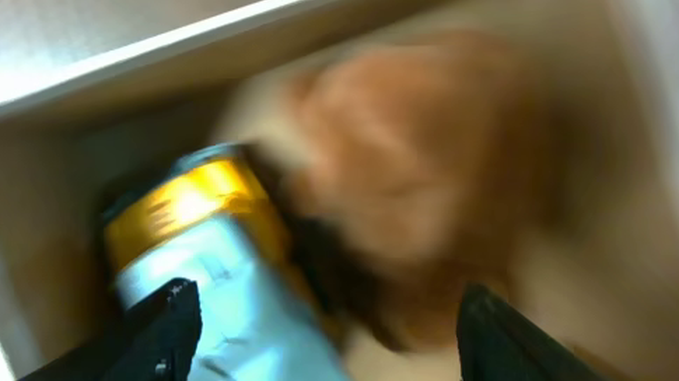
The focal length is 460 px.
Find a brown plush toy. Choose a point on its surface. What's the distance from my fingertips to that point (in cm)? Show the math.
Where the fingertips would meet: pixel (322, 316), depth: about 9.5 cm
Brown plush toy: pixel (419, 116), depth: about 13.3 cm
Ahead = object depth - fingertip depth = 13.3 - 9.5 = 3.8 cm
Right of the fingertips: about 2.8 cm
Down from the fingertips: about -4.4 cm
Total distance = sqrt(ahead^2 + right^2 + down^2) = sqrt(3.8^2 + 2.8^2 + (-4.4)^2) = 6.5 cm
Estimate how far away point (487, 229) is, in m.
0.149
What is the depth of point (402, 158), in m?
0.134
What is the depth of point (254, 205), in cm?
15.7
